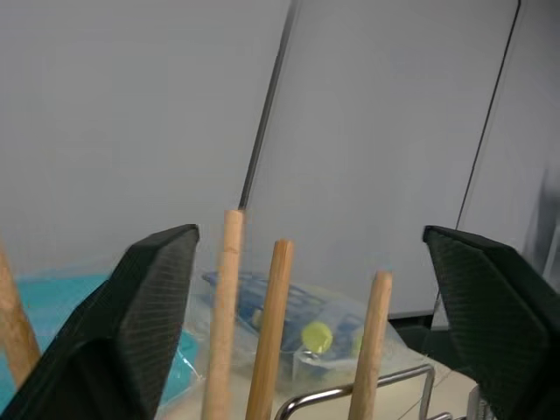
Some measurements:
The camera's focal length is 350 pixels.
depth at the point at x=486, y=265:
7 centimeters
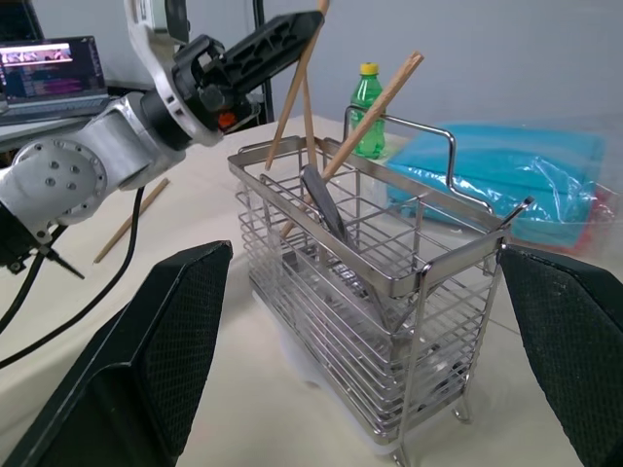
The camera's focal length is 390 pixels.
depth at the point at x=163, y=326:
6 centimeters
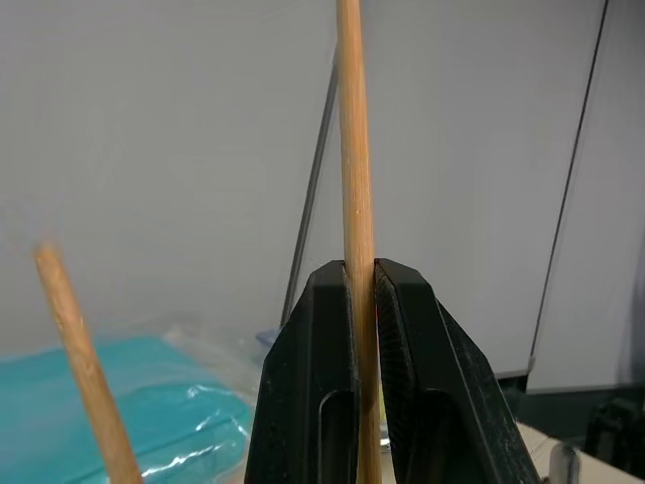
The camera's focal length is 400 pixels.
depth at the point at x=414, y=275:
8 centimeters
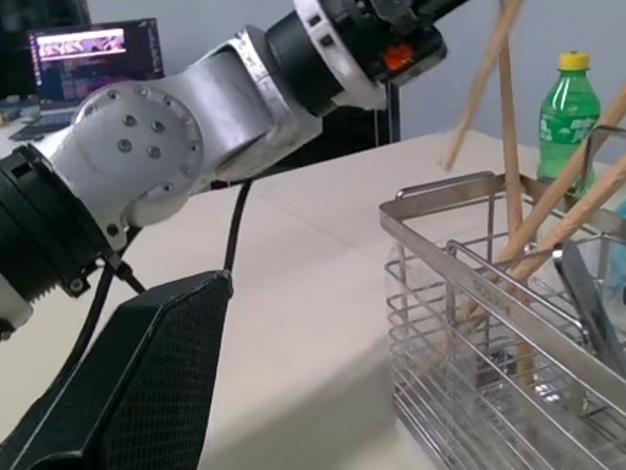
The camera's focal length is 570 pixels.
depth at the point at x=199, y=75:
25 centimeters
